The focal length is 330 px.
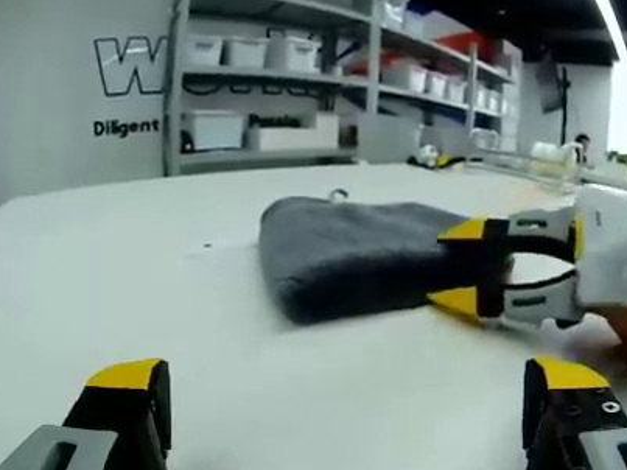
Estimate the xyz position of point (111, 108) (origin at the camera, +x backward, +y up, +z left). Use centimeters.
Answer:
(-199.8, 91.0, 153.5)

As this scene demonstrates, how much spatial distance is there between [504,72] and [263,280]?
4685 millimetres

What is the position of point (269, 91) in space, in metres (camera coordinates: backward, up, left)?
(-2.652, 1.233, 0.396)

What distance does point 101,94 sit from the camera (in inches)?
75.58

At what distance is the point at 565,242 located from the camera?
197 mm

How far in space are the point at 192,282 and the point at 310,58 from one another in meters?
2.280

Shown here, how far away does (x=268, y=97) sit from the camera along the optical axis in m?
2.663

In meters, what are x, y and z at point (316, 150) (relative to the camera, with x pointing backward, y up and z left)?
(-2.472, 0.647, -0.018)

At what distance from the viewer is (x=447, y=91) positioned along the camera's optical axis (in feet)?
9.948

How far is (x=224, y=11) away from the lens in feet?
6.944

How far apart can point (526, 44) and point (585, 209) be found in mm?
6127

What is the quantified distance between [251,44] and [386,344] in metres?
2.306

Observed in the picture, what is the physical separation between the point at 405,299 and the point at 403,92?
111.93 inches

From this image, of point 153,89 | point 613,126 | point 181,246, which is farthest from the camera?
point 613,126

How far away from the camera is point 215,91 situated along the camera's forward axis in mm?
2414

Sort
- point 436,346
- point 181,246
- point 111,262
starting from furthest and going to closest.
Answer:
point 181,246 → point 111,262 → point 436,346

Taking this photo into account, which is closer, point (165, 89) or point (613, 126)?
point (165, 89)

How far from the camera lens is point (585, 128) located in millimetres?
4115

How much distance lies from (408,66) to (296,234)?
2.987m

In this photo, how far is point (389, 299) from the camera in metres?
0.264

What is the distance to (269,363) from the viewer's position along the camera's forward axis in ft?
0.662

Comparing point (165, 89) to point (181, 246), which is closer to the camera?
point (181, 246)

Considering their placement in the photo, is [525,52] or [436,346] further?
[525,52]
